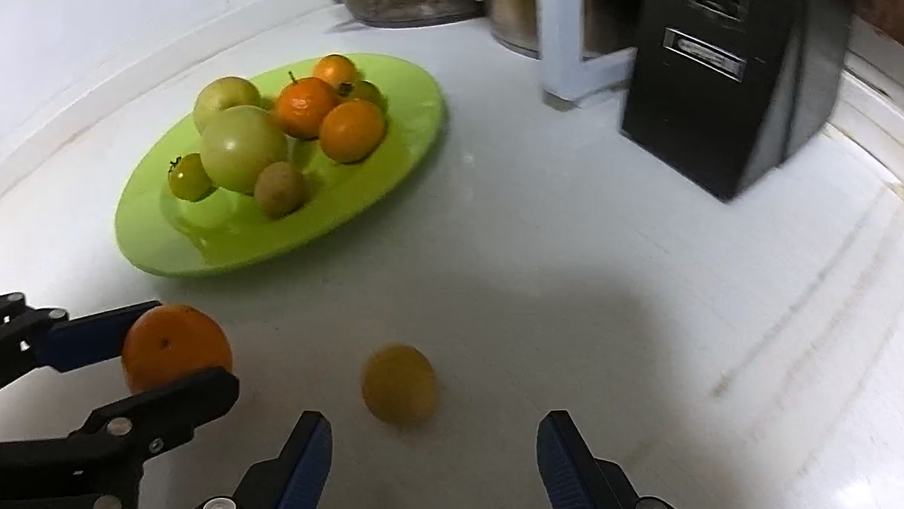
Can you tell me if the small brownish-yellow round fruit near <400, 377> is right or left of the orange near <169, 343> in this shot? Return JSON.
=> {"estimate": "right"}
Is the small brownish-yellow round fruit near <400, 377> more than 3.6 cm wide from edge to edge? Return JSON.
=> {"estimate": false}
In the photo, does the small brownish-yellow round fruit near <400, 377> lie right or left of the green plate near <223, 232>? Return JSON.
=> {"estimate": "right"}
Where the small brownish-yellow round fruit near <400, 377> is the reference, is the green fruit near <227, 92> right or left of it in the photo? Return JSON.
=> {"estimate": "left"}
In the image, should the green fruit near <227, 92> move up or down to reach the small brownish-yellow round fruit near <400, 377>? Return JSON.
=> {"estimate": "down"}
